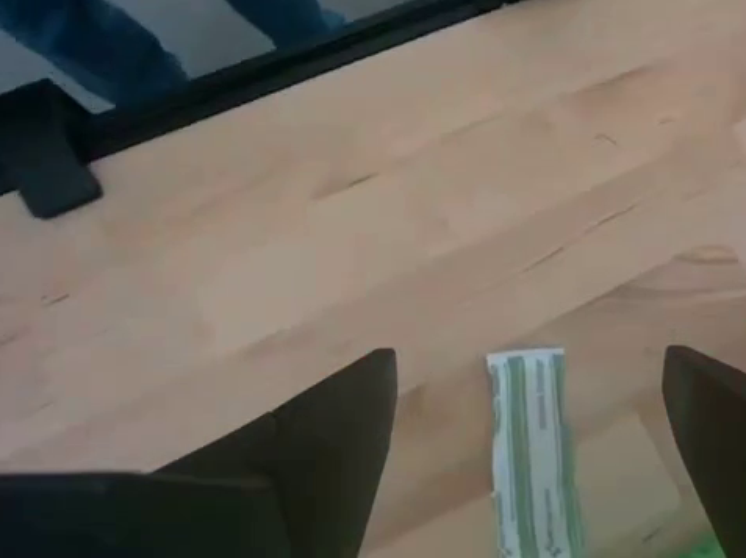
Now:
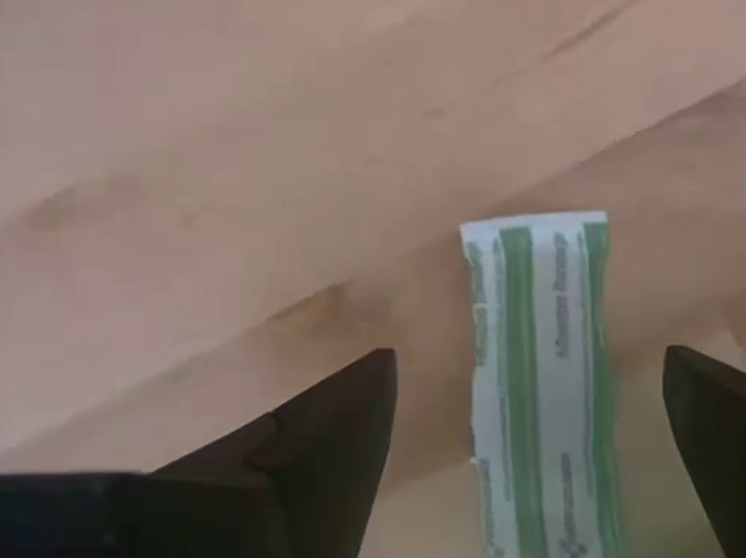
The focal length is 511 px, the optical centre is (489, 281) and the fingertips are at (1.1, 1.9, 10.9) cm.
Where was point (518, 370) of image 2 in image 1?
[518, 437]
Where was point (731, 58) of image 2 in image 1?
[626, 268]
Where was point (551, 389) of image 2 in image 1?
[537, 448]
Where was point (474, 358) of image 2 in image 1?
[494, 428]
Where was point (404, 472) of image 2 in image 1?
[443, 505]
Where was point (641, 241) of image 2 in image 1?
[584, 365]
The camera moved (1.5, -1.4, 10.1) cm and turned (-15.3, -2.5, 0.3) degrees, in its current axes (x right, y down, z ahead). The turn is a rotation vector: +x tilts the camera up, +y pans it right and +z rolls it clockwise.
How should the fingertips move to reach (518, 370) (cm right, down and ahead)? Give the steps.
In image 1: (518, 437)
Lens distortion: small
Without the rotation = (518, 437) rotated by (15.3, 2.5, -0.3) degrees = (539, 296)
Shift in y = 296 − 370 = -74 px
Pixels from centre = 296 − 281 = 15 px
Depth = (focal length × move down − pixels from centre × move ahead) ÷ shift = (511 × (-1.4) − 15 × 10.1) ÷ (-74) = (-715.4 − 151.5) ÷ (-74) = -866.9 ÷ (-74) = 11.7 cm
Right of the camera = (x − centre x) × depth ÷ focal length = (518 − 489) × 11.7 ÷ 511 = 0.7 cm
Down from the camera = (y − centre y) × depth ÷ focal length = (370 − 281) × 11.7 ÷ 511 = 2.0 cm
Offset = (right, down, depth) − fingertips = (0.7, 2.0, 11.7) − (1.1, 1.9, 10.9) = (-0.4, 0.1, 0.8) cm
Would closing now pinch that exact spot? maybe
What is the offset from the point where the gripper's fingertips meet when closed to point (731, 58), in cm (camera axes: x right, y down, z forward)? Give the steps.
In image 1: (626, 268)
Lens distortion: small
Without the rotation = (626, 268) rotated by (15.3, 2.5, -0.3) degrees = (657, 125)
Shift in x = 657 − 731 = -74 px
Pixels from centre = 657 − 489 = 168 px
Depth = (focal length × move right − pixels from centre × move ahead) ÷ shift = (511 × 1.5 − 168 × 10.1) ÷ (-74) = (766.5 − 1696.8) ÷ (-74) = -930.3 ÷ (-74) = 12.6 cm
Right of the camera = (x − centre x) × depth ÷ focal length = (731 − 489) × 12.6 ÷ 511 = 6.0 cm
Down from the camera = (y − centre y) × depth ÷ focal length = (58 − 281) × 12.6 ÷ 511 = -5.5 cm
Offset = (right, down, depth) − fingertips = (6.0, -5.5, 12.6) − (1.1, 1.9, 10.9) = (4.9, -7.4, 1.7) cm
Would closing now pinch that exact spot? no
